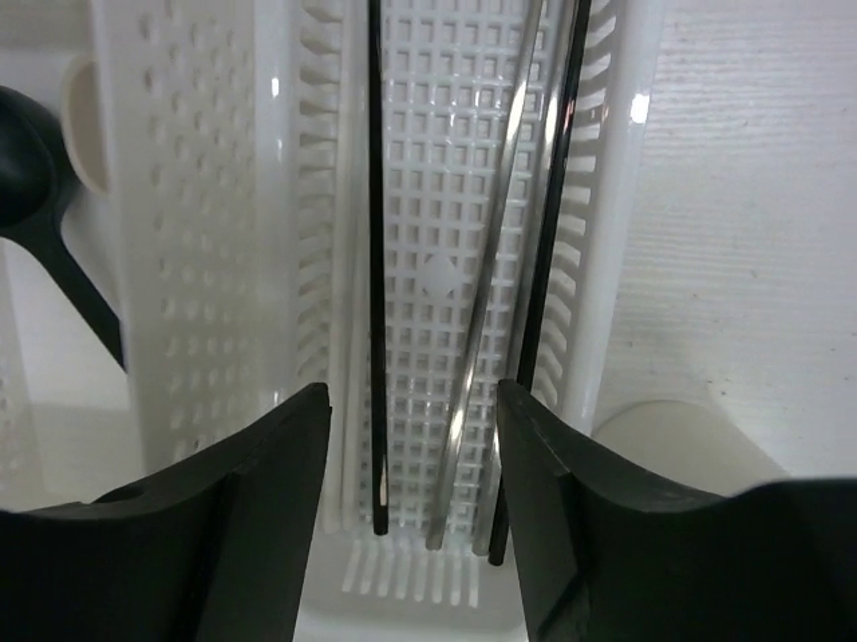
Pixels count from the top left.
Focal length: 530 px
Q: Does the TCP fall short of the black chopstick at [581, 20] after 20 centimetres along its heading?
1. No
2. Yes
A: 1
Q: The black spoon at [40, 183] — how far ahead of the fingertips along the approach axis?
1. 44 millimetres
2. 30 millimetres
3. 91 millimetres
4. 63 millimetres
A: 4
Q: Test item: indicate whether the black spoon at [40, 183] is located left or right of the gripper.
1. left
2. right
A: 1
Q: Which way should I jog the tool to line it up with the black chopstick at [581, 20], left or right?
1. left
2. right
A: 2
